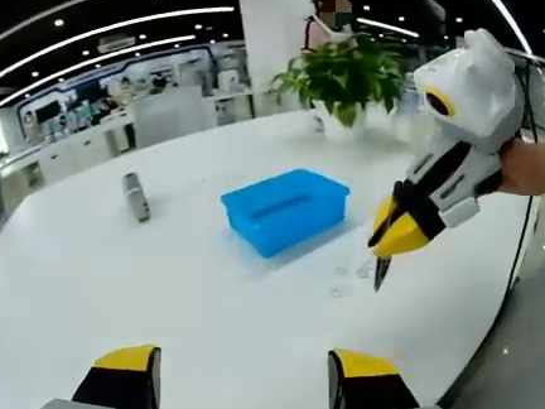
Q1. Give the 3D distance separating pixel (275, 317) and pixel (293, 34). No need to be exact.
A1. 3050 millimeters

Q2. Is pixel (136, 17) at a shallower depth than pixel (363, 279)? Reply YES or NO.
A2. NO

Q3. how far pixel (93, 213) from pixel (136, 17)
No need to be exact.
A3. 4351 millimeters

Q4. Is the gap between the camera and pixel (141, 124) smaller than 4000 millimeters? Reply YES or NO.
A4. YES

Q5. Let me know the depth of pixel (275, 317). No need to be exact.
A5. 268 millimeters

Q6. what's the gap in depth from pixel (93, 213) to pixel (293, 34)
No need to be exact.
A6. 2015 millimeters

